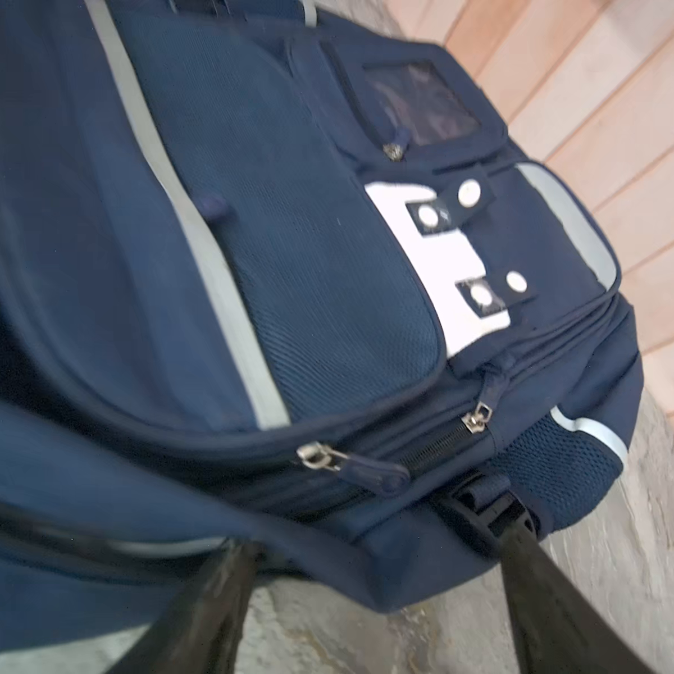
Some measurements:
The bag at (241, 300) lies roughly 81 millimetres from the fingertips.
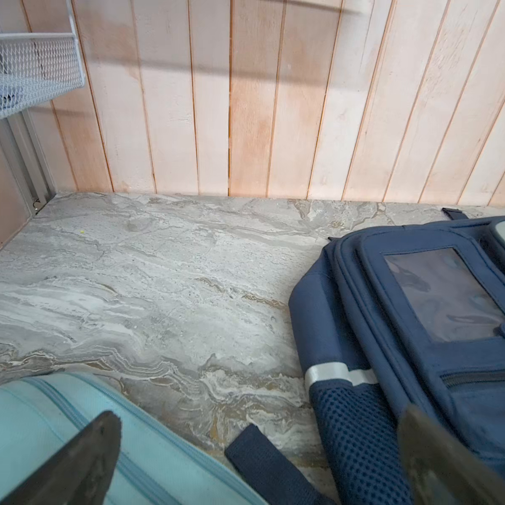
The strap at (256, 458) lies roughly 105 millimetres from the fingertips.
